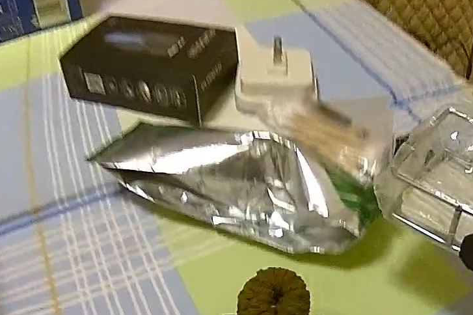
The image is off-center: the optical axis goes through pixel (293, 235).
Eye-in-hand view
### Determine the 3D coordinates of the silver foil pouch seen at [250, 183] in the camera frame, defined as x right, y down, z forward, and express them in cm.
(-1.5, -1.5, 28.5)

